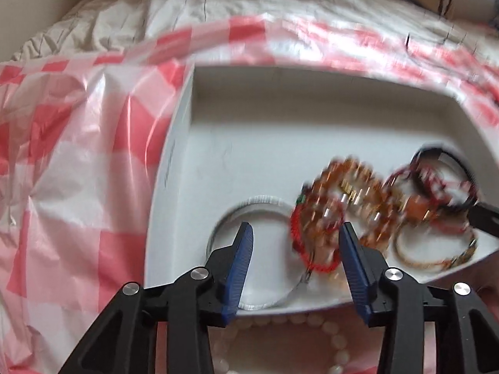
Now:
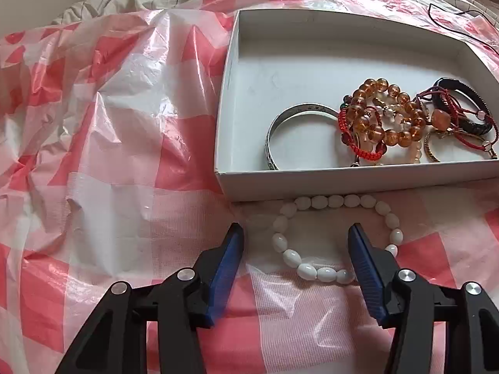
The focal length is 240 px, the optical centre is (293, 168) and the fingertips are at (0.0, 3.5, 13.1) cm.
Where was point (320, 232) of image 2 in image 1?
[263, 353]
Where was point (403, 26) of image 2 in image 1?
[381, 82]
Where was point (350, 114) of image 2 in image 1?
[306, 214]
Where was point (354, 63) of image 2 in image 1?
[322, 130]
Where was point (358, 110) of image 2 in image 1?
[316, 210]
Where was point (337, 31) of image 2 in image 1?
[305, 87]
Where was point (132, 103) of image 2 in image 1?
[63, 212]
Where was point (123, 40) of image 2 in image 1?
[59, 111]
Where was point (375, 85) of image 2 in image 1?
[341, 168]
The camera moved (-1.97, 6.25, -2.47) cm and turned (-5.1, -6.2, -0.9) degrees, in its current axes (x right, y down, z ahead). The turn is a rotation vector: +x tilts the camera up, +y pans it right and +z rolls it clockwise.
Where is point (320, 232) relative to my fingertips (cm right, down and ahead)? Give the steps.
Match in image 1: (263, 353)
Lens distortion: too large to triangulate
Depth by eye ≈ 12.5 cm
Right of the camera ≈ 1.5 cm
Down from the camera ≈ 3.5 cm
From the fingertips = (right, down, depth) − fingertips = (1.5, 3.5, 12.5) − (0.0, 3.5, 13.1) = (1.5, 0.0, -0.6) cm
Would closing now pinch that exact spot? yes
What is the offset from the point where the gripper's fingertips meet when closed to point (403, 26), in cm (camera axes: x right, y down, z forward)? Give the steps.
Match in image 1: (381, 82)
Lens distortion: too large to triangulate
Depth by eye ≈ 22.8 cm
Right of the camera ≈ 13.3 cm
Down from the camera ≈ -17.1 cm
From the fingertips = (right, down, depth) − fingertips = (13.3, -17.1, 22.8) − (0.0, 3.5, 13.1) = (13.3, -20.6, 9.7) cm
Would closing now pinch that exact spot? no
